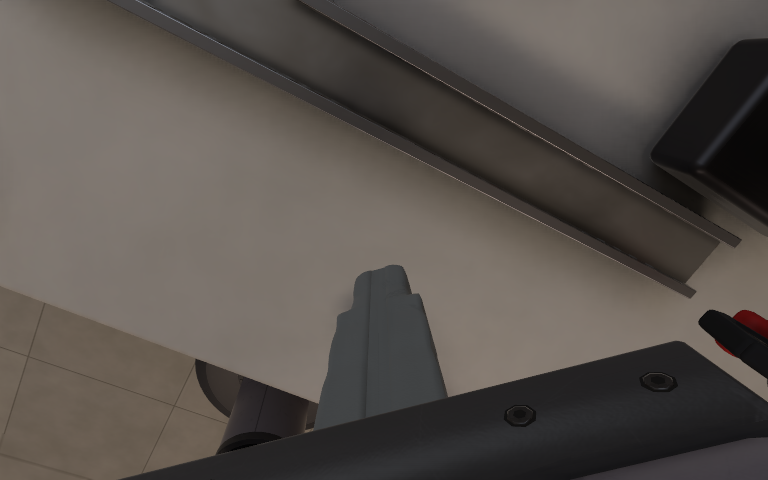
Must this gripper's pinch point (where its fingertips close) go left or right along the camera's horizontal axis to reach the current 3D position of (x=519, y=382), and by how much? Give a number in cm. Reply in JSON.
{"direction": "right", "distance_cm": 2.2}

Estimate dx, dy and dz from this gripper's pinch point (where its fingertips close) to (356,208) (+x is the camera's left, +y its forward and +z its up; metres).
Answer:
(0.021, 0.124, 0.046)

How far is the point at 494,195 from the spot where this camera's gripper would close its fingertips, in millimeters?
126

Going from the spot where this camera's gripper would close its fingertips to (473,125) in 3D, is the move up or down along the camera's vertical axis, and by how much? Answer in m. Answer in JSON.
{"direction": "up", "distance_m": 0.095}

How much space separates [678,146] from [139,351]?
1458mm

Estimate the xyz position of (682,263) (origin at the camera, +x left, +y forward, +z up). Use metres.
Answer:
(-0.223, 0.316, -0.018)

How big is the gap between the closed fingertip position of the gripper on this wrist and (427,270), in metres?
0.151

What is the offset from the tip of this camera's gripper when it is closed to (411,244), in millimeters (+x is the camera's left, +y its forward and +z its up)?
(-20, 138, 20)

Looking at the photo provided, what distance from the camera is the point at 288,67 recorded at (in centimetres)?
24.7

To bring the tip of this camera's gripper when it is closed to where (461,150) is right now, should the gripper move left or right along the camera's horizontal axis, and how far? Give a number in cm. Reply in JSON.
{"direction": "right", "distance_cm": 4.9}

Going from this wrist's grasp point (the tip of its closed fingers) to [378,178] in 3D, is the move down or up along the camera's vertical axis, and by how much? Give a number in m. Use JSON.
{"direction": "up", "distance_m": 0.067}

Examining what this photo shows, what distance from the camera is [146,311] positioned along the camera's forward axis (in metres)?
0.330

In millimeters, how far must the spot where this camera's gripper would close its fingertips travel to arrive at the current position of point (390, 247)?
139

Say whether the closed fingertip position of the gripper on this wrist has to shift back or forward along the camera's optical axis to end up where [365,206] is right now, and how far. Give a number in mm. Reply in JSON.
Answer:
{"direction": "forward", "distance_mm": 124}

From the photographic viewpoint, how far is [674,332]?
0.371 m

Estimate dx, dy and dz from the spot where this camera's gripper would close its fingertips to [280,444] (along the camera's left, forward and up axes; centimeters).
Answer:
(1.9, -11.2, -1.2)

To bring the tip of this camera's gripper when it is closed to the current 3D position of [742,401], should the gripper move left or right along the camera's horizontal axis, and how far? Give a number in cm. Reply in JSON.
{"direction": "right", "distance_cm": 4.6}

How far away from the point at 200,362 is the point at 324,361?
78.9cm

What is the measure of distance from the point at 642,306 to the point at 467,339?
0.494 ft

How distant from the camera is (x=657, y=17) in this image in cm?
27.1
